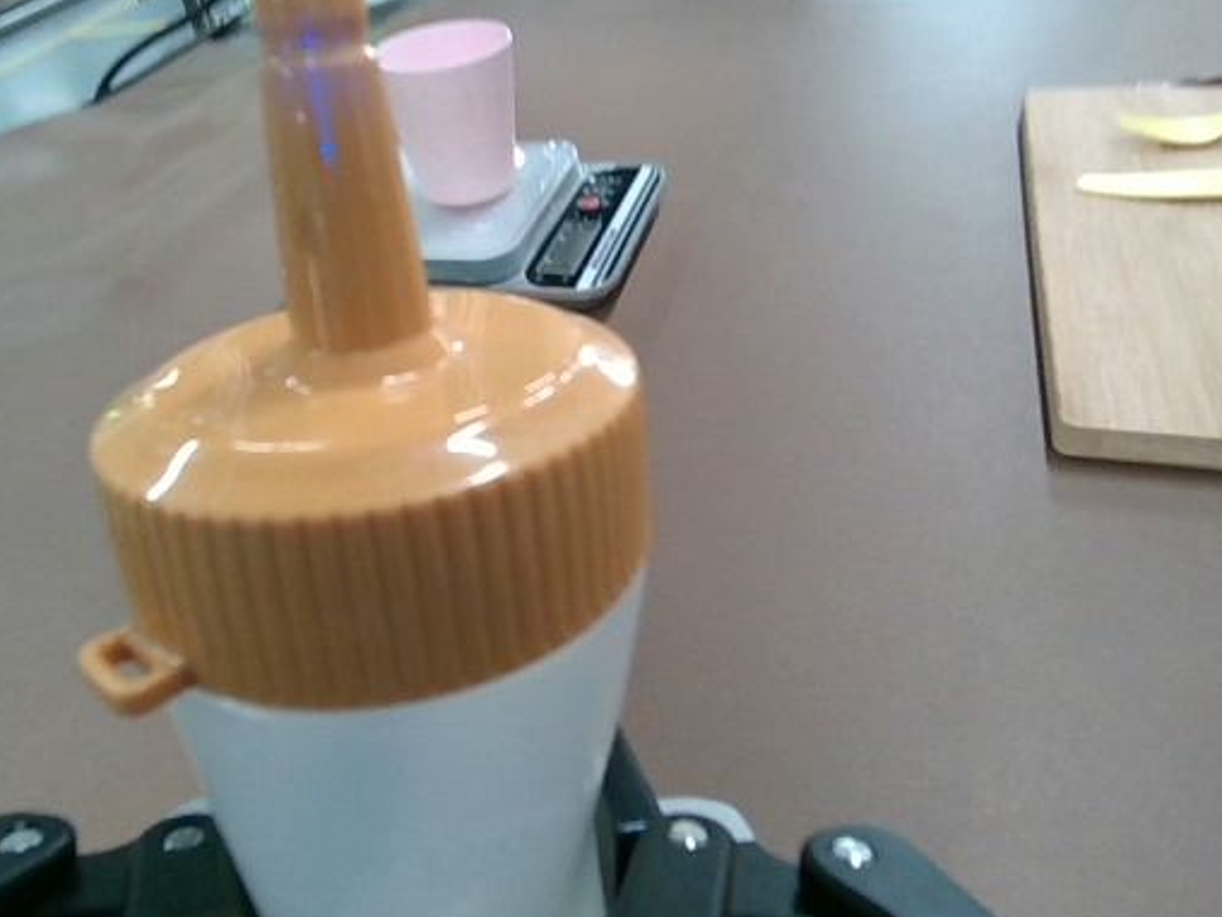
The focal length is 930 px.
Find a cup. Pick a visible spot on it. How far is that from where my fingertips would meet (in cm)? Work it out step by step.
Where the fingertips would meet: pixel (488, 757), depth ≈ 16.4 cm
Cup: pixel (451, 87), depth ≈ 47.4 cm
Ahead = object depth - fingertip depth = 47.4 - 16.4 = 31.0 cm
Right of the fingertips ≈ -3.9 cm
Down from the fingertips ≈ -22.8 cm
Distance = sqrt(ahead^2 + right^2 + down^2) = sqrt(31.0^2 + (-3.9)^2 + (-22.8)^2) = 38.7 cm
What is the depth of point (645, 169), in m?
0.571
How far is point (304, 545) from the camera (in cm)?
7.2
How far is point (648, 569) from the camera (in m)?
0.352
